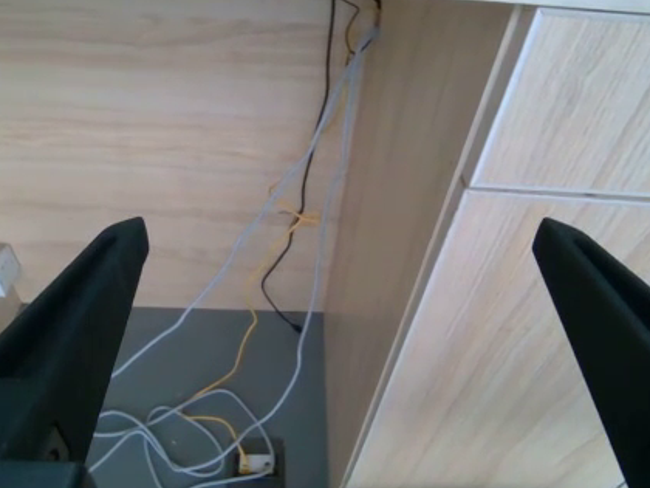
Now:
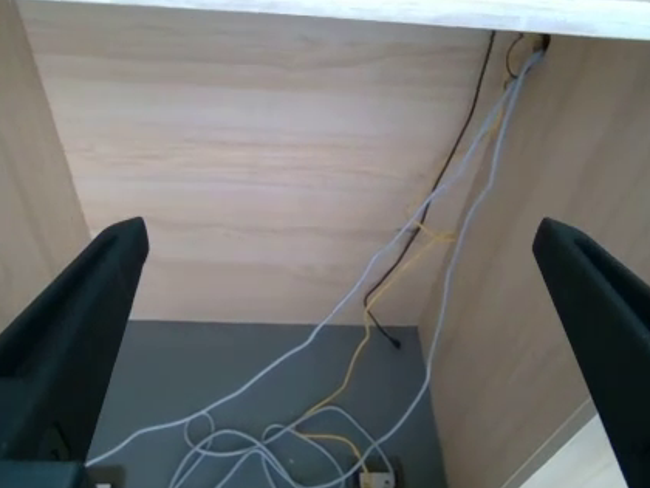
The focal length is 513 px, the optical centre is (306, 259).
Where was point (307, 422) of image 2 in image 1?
[194, 404]
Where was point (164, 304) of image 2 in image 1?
hidden
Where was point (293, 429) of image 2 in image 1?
[179, 411]
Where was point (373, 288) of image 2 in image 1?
[269, 272]
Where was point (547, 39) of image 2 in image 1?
[380, 16]
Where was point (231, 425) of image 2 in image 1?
[116, 406]
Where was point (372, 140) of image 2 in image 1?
[235, 120]
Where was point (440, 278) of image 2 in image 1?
[331, 263]
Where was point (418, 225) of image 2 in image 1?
[299, 207]
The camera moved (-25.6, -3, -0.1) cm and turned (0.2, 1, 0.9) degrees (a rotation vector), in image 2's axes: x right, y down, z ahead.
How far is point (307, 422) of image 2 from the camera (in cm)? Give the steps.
Match in image 1: (194, 404)
Lens distortion: small
Corrected for the turn = (194, 404) rotated by (-0.2, -1, -0.9) degrees = (187, 408)
Shift in x = 187 - 307 = -120 px
Pixels from centre = 187 - 306 = -119 px
Depth = (focal length · move right - pixels from centre · move ahead) / shift = (513 · (-25.6) - (-119) · (-0.1)) / (-120) = (-13132.8 - 11.9) / (-120) = -13144.7 / (-120) = 109.5 cm
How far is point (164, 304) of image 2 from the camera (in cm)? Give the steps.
Match in image 1: hidden, so can't triangulate
Estimated depth ≈ 119.6 cm
